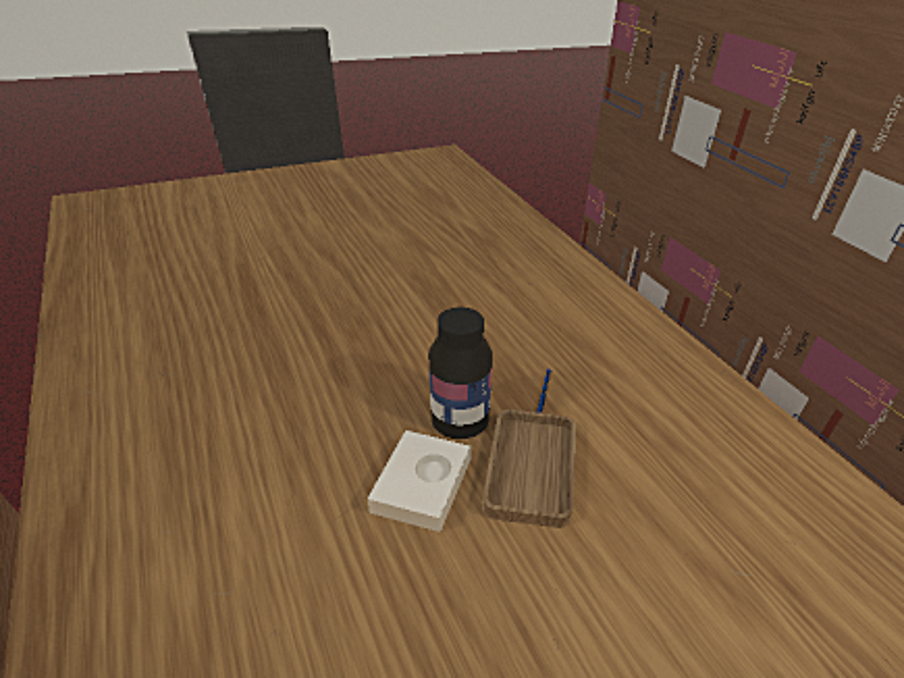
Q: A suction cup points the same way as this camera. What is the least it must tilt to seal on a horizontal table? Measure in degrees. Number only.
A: 52
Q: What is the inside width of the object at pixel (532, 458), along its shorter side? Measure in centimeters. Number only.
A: 5
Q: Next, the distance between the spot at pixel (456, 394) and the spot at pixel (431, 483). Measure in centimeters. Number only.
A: 6
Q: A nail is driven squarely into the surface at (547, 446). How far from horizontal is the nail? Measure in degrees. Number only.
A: 90
